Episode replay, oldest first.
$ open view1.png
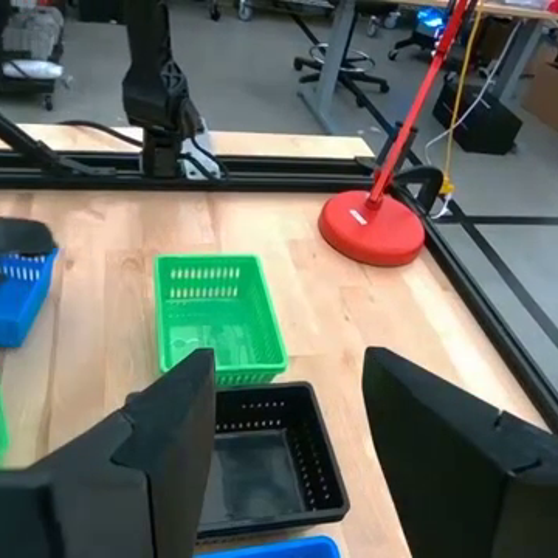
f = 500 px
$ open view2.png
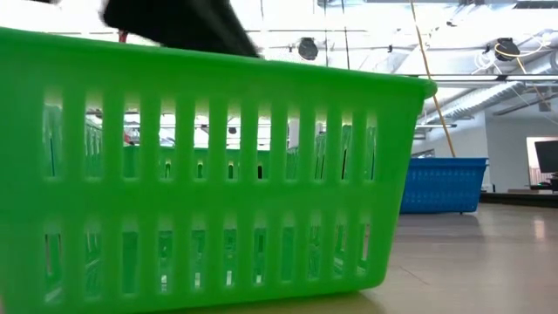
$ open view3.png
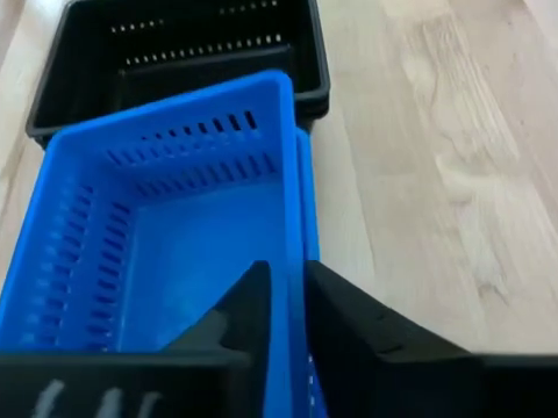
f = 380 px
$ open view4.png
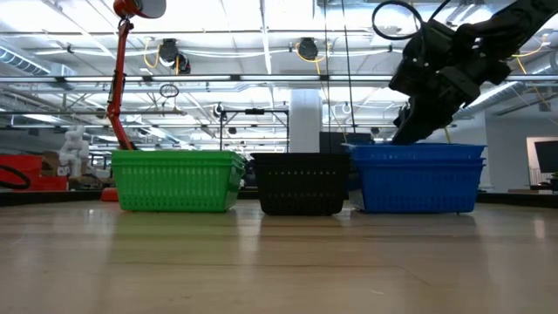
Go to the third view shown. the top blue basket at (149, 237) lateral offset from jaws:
0.063 m to the left
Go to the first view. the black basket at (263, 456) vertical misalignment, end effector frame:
0.237 m down
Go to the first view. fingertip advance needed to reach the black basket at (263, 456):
0.255 m
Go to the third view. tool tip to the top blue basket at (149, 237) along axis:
0.082 m
